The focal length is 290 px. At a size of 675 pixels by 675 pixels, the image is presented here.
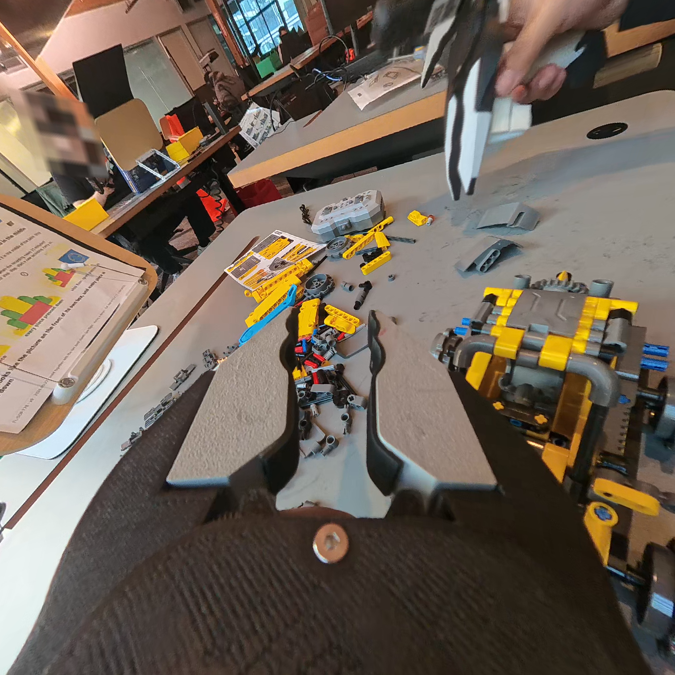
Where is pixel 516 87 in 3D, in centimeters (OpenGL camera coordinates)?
(15.2, 21.3, -25.4)

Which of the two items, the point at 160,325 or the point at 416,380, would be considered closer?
the point at 416,380

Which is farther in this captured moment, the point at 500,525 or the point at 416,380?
the point at 416,380

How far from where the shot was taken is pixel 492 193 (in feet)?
1.168

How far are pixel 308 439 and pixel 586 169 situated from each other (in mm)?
395

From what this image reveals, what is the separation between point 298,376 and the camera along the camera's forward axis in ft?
0.914

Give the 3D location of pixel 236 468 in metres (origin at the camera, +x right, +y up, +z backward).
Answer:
(-0.023, -0.029, -0.065)

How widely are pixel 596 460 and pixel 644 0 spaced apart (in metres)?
0.342

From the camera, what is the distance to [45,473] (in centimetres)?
35.1

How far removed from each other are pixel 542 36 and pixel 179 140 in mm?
2331

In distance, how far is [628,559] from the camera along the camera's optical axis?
0.128 meters

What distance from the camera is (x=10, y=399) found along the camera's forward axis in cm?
28.4

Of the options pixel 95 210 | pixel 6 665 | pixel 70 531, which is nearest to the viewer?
pixel 6 665

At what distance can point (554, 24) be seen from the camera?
0.228m

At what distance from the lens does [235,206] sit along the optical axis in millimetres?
2386

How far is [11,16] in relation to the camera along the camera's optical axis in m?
4.231

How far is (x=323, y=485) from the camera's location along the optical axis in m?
0.207

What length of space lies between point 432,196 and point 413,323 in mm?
236

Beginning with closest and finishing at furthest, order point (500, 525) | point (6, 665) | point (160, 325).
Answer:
point (500, 525) → point (6, 665) → point (160, 325)

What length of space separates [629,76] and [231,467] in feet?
2.170

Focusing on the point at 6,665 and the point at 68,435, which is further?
the point at 68,435

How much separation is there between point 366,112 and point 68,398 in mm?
621

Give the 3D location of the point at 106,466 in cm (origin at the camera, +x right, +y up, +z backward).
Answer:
(-25.4, -14.1, -31.5)
